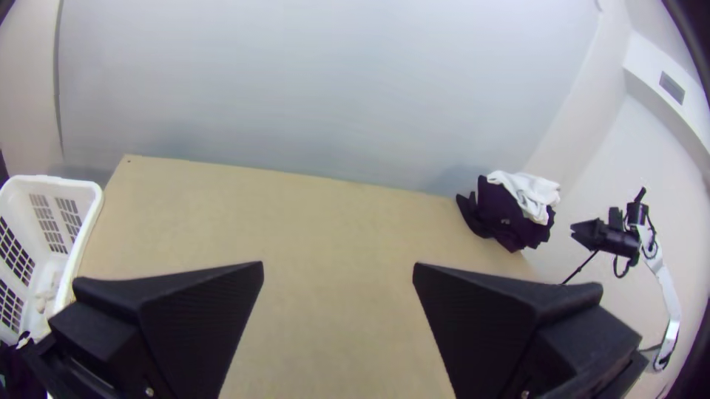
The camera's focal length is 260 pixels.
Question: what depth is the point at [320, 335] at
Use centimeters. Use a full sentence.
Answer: The point at [320, 335] appears at a camera distance of 33.8 cm.

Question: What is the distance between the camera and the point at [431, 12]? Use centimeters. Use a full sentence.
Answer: The range from the camera to the point at [431, 12] is 48.8 cm.

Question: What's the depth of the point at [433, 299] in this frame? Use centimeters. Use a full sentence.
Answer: From where the picture was taken, the point at [433, 299] is about 9.0 cm away.

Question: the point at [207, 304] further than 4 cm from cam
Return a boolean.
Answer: True

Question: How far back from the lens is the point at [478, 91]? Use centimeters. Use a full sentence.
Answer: The camera is separated from the point at [478, 91] by 68.0 cm.

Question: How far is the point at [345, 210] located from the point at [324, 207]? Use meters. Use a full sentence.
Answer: Going straight from the point at [345, 210] to the point at [324, 207] covers 0.050 m.

